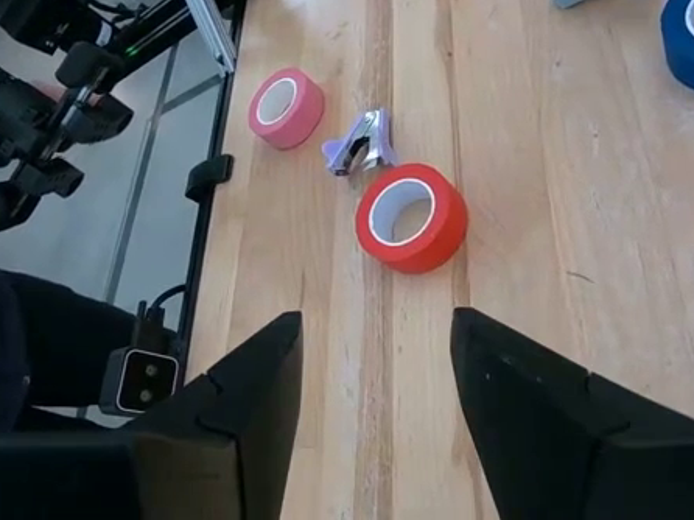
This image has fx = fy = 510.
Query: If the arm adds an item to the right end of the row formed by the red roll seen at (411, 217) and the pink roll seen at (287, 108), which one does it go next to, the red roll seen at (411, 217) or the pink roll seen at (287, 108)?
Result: The red roll
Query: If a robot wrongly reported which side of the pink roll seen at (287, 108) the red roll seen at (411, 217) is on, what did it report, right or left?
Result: Left
